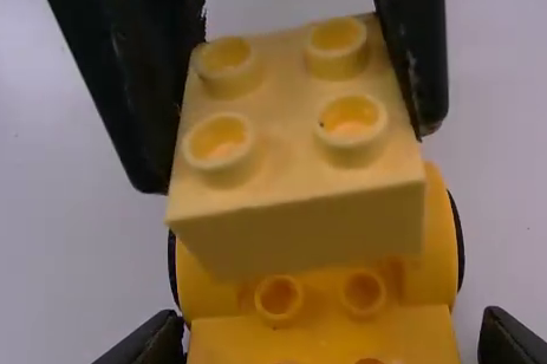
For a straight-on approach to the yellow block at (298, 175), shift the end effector 0.4 centimeters left and 4.7 centimeters up.
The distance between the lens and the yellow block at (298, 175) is 5.7 centimeters.
